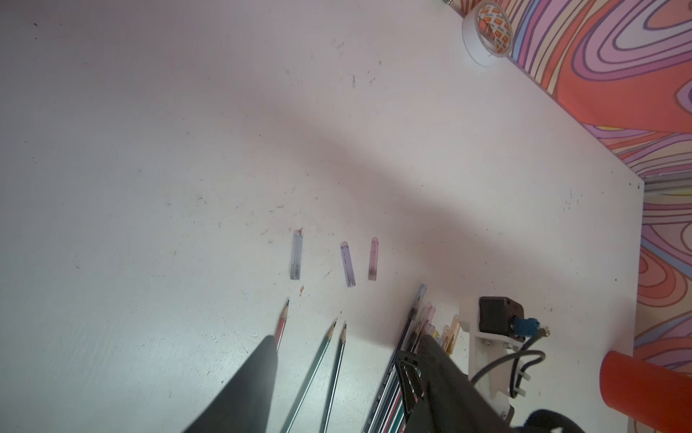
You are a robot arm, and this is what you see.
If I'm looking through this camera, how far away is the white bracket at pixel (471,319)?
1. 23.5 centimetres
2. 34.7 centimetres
1.
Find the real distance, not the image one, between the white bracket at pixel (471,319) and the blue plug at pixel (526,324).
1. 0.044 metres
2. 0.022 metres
1.
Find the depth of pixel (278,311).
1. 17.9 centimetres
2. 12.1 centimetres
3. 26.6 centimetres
3.
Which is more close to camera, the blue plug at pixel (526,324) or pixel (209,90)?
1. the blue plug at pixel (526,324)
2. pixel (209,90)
1.
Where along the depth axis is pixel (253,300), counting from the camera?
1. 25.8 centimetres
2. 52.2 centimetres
1.
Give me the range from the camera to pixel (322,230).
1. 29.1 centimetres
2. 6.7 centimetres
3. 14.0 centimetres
1.
